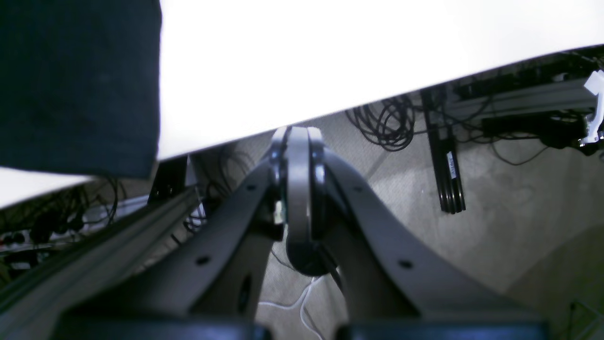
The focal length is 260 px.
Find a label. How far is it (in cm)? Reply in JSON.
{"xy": [449, 154], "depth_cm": 99.1}
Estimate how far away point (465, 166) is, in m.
1.03
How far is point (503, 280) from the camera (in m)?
1.13
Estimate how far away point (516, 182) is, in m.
1.10
